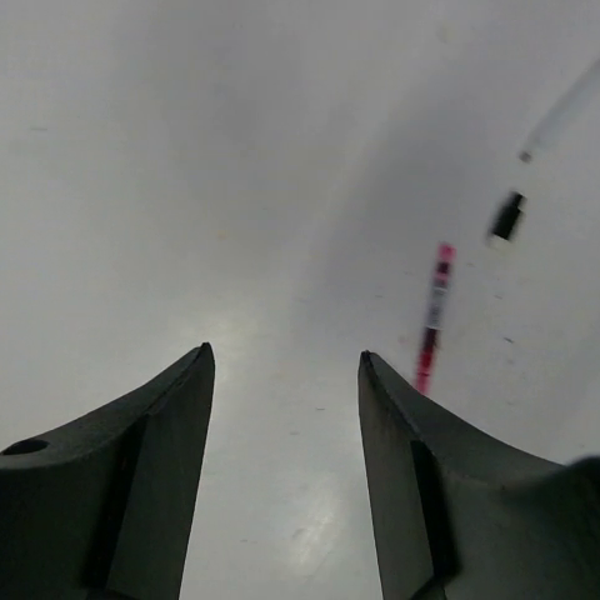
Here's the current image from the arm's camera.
Relative to the gripper, is the red pen at [430, 343] on the left?
nope
